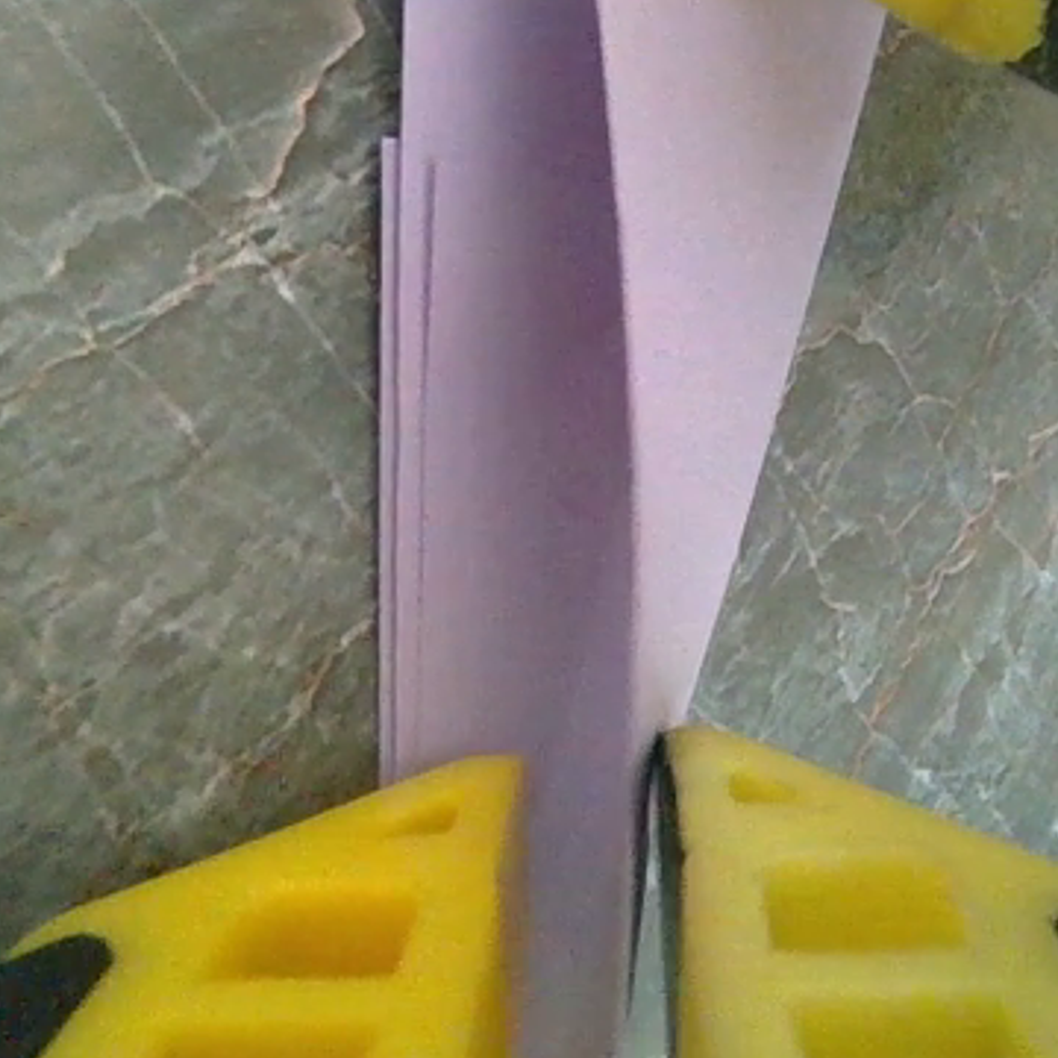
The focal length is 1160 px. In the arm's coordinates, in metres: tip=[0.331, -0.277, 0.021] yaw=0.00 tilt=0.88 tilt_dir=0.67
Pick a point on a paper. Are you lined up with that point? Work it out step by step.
Paper: pixel (601, 274)
Where the gripper would land if lowered straight down: (585, 785)
Offset right in the picture ≈ 0.004 m
Offset up in the picture ≈ 0.043 m
Picture right, in the arm's axes = (cos(yaw), sin(yaw)) = (cos(0.00), sin(0.00)) = (1.000, 0.000)
Picture up, in the arm's axes = (-sin(yaw), cos(yaw)) = (0.000, 1.000)
Move = offset right × picture right + offset up × picture up = 0.004 × (1.000, 0.000) + 0.043 × (0.000, 1.000) = (0.004, 0.043) m
Target = tip + move = (0.331, -0.277) + (0.004, 0.043) = (0.335, -0.234) m
Length of the move = √(0.004² + 0.043²) = 0.043 m
Lined up (within 0.02 m)? 0.043 ≥ 0.02, so no
